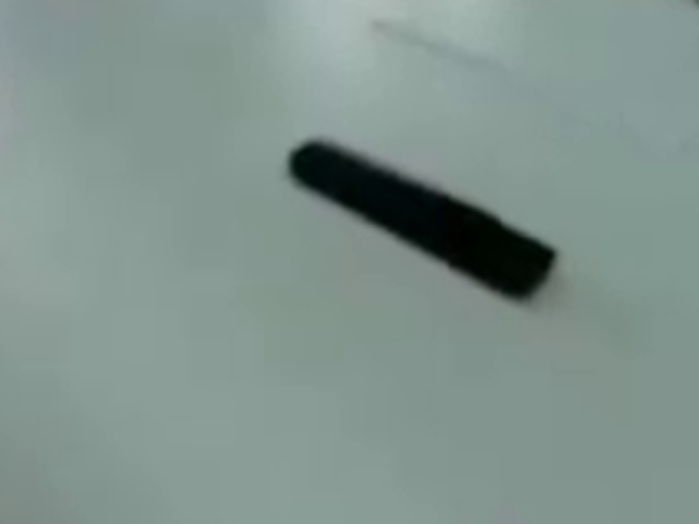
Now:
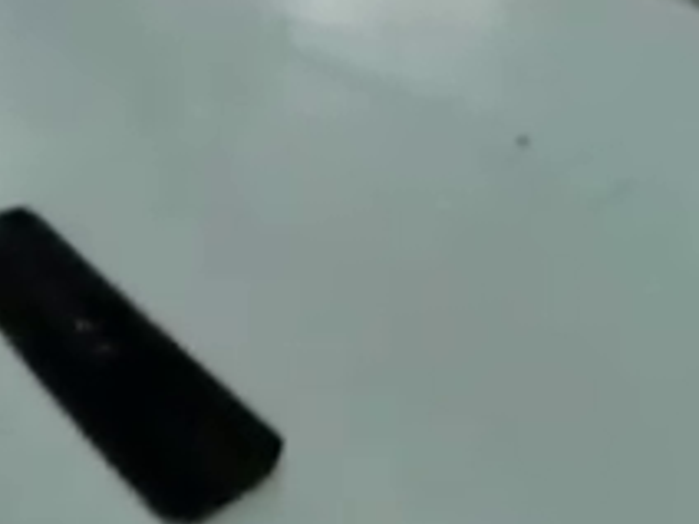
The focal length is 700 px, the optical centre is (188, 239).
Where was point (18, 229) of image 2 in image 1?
[325, 149]
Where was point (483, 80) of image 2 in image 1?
[566, 63]
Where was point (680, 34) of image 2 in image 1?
[694, 26]
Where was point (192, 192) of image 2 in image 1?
[416, 132]
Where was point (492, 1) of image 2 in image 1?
[550, 5]
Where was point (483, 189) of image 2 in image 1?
[593, 130]
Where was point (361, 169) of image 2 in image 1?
[514, 119]
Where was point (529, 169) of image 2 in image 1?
[617, 119]
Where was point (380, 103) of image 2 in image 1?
[506, 78]
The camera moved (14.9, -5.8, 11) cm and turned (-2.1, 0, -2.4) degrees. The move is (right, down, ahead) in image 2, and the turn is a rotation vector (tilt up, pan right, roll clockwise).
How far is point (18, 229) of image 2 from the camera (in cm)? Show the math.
In image 1: (325, 149)
Lens distortion: small
Corrected for the turn = (325, 149) rotated by (2.1, 0, 2.4) degrees = (330, 129)
Shift in x = 330 − 18 = 312 px
Pixels from centre = 330 − 188 = 142 px
Depth = (focal length × move right − pixels from centre × move ahead) ÷ shift = (700 × 14.9 − 142 × 11) ÷ 312 = (10430 − 1562) ÷ 312 = 8868 ÷ 312 = 28.4 cm
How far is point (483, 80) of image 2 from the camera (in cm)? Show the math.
In image 1: (566, 63)
Lens distortion: too large to triangulate
Depth by eye ≈ 43.3 cm
